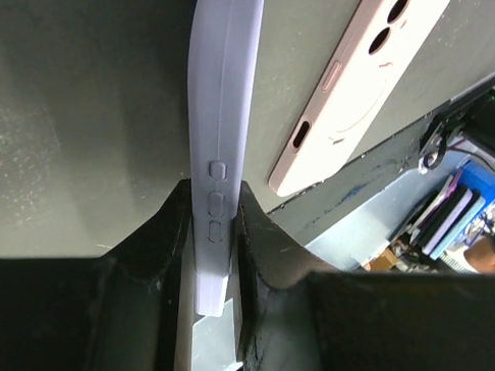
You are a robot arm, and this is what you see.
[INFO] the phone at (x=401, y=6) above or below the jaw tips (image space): Above
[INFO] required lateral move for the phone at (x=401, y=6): Right
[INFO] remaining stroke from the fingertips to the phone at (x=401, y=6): 9.6 cm
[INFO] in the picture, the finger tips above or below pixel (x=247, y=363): Above
